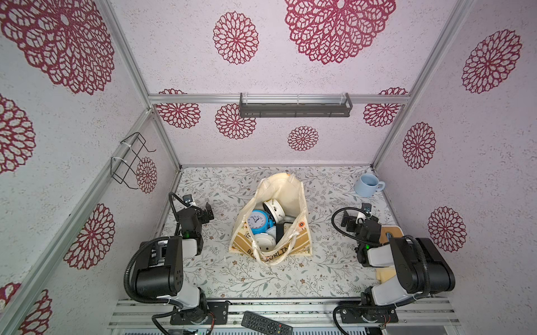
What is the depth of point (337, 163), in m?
1.279
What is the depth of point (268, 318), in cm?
74.7
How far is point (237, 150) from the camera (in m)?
1.198
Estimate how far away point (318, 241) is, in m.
0.936
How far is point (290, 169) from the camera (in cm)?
122.9
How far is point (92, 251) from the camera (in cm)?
66.7
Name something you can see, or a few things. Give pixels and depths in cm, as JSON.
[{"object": "black remote control", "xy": [250, 320], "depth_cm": 72.3}]
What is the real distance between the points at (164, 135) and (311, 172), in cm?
82.2
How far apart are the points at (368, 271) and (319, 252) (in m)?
0.204
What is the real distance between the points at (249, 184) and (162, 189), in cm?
47.2
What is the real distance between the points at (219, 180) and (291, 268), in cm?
61.0
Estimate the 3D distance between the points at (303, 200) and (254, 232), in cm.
23.5
